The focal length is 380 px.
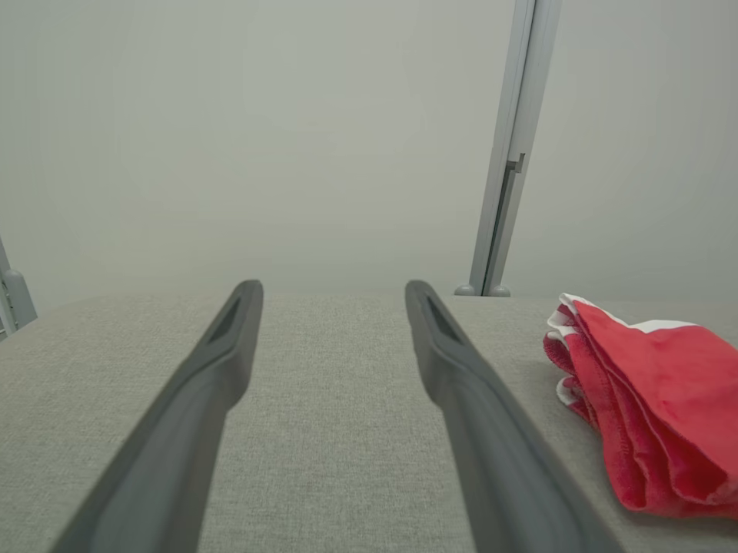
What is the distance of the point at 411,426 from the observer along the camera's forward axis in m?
0.275

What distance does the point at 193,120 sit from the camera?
0.649m

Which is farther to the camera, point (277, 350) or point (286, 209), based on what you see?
point (286, 209)

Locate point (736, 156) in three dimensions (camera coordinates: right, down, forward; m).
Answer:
(0.665, -0.218, 0.690)

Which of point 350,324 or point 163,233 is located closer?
point 350,324

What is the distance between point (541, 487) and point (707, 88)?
2.860 feet

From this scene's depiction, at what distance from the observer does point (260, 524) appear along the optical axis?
210 millimetres

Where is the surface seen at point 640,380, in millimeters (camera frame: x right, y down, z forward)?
(160, 61, 231)

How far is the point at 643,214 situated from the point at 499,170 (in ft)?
0.971

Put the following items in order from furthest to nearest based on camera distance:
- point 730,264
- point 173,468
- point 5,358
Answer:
point 730,264 → point 5,358 → point 173,468

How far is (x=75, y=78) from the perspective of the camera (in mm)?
611

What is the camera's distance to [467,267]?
784 millimetres

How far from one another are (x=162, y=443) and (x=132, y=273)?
86.5 centimetres

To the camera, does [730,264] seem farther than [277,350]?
Yes

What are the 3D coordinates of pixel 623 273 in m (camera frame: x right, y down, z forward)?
(0.516, -0.007, 0.794)

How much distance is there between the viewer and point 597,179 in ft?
2.322

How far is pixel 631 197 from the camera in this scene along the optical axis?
2.373ft

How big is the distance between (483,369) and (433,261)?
0.710m

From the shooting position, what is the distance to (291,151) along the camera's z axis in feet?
2.217

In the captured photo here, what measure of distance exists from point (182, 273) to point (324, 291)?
30.6 cm

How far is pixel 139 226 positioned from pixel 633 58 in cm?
94.1

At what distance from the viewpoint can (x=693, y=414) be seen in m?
0.219

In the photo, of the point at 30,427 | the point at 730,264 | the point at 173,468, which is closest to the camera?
the point at 173,468
